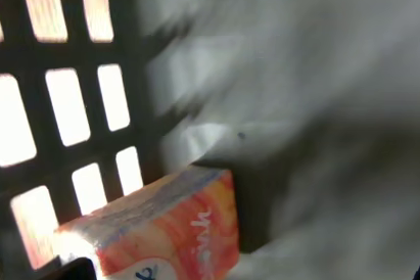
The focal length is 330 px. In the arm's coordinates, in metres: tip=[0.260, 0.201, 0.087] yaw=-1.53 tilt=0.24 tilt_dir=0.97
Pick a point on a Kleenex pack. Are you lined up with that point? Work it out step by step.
Kleenex pack: at (163, 253)
Going straight down, the gripper lands at: (276, 189)
Error right in the picture ≈ -0.033 m
Error up in the picture ≈ -0.007 m
Picture right, in the arm's axes = (cos(yaw), sin(yaw)) = (cos(-1.53), sin(-1.53)) = (0.041, -0.999)
Picture up, in the arm's axes = (-sin(yaw), cos(yaw)) = (0.999, 0.041)
Move = error right · picture right + error up · picture up = -0.033 · (0.041, -0.999) + (-0.007) · (0.999, 0.041) = (-0.008, 0.033) m
Target = tip + move = (0.260, 0.201) + (-0.008, 0.033) = (0.252, 0.234) m
Distance to move = √((-0.008)² + 0.033²) = 0.034 m
Lined up (within 0.02 m)? 0.034 ≥ 0.02, so no
